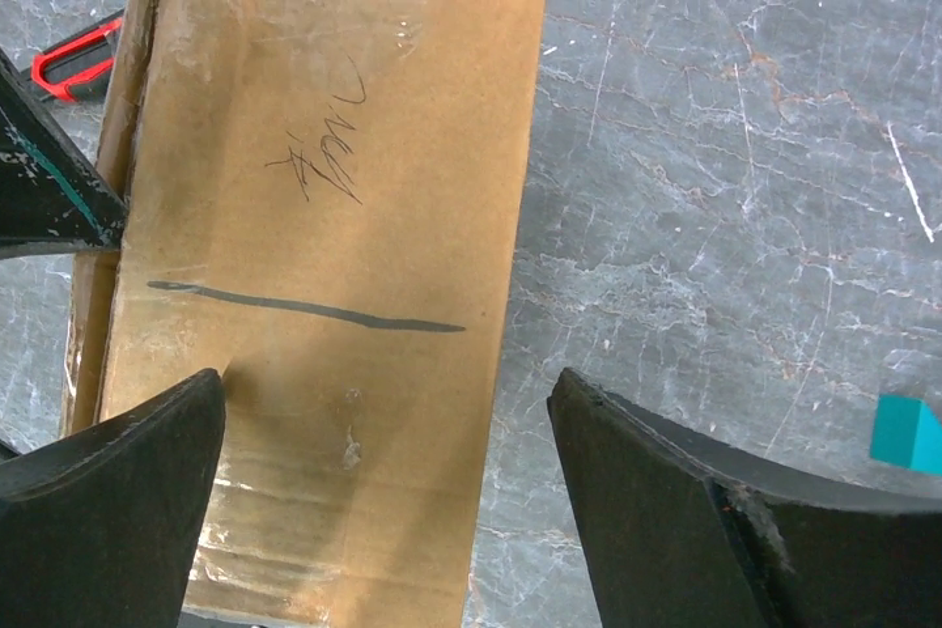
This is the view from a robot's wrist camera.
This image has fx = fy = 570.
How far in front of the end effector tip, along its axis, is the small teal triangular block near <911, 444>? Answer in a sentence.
The approach depth from the fingertips to the small teal triangular block near <911, 444> is about 4.7 cm.
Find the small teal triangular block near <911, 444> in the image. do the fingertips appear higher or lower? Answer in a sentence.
The fingertips are higher in the image.
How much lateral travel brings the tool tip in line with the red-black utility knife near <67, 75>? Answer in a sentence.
With respect to the gripper tips, the lateral displacement of the red-black utility knife near <67, 75> is 17.4 cm to the left.
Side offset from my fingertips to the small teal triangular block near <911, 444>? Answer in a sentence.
In the left-right direction, the small teal triangular block near <911, 444> is displaced from the claw by 26.2 cm to the right.
